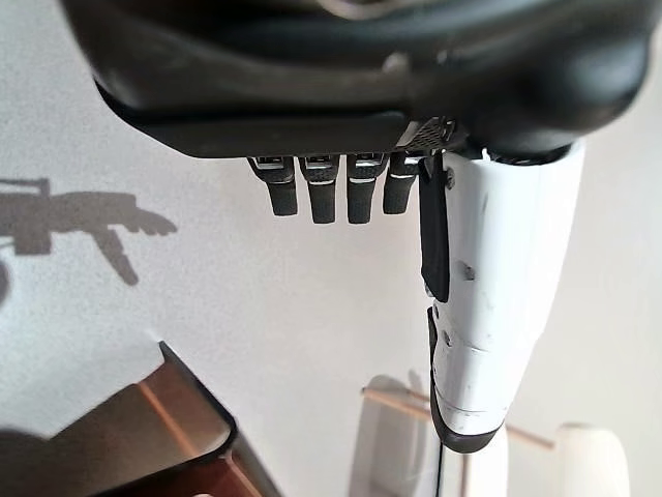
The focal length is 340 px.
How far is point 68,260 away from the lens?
18.93 inches

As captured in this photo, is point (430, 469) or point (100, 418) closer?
point (100, 418)

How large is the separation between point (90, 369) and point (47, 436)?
3.62 inches

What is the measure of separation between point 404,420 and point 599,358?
2.196 feet

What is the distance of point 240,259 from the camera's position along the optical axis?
2.295 feet

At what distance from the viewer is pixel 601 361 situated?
3.566 ft

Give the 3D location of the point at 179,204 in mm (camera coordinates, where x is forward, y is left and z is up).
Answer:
(608, 291, 67)

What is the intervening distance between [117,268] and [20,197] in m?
0.151

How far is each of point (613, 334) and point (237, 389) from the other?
1.181 metres

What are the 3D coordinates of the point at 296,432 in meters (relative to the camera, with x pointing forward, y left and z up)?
(0.786, 0.103, -0.447)

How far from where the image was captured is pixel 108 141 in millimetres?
527

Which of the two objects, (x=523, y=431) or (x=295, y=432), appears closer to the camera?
(x=295, y=432)

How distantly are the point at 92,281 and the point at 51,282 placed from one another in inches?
1.91

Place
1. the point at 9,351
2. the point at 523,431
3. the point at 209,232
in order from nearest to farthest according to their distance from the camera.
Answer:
the point at 9,351
the point at 209,232
the point at 523,431

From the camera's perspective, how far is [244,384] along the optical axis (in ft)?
2.260

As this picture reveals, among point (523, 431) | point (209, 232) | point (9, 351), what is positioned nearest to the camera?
point (9, 351)

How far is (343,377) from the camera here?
0.927 meters

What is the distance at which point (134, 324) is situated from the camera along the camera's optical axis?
0.541 meters

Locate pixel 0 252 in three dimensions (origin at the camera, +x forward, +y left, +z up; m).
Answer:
(0.427, 0.436, -0.014)

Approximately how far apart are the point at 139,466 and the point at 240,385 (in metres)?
0.202

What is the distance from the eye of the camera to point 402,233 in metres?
1.226

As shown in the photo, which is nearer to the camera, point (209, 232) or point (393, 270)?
point (209, 232)

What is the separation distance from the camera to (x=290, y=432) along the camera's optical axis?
77.2cm
